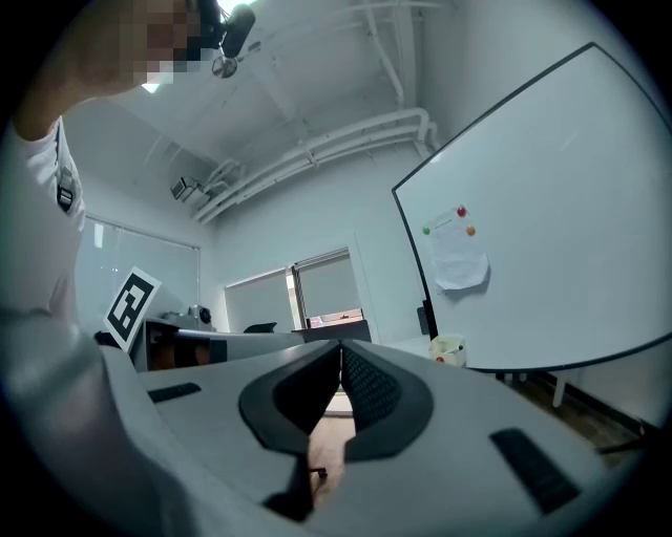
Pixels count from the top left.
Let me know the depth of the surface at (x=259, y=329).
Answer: 1.017 meters.
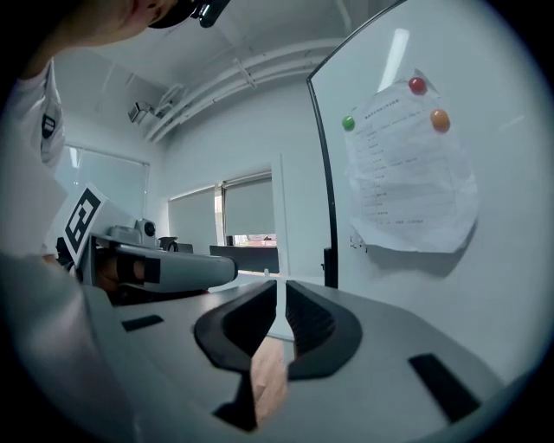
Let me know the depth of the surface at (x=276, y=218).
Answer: 1.156 meters.
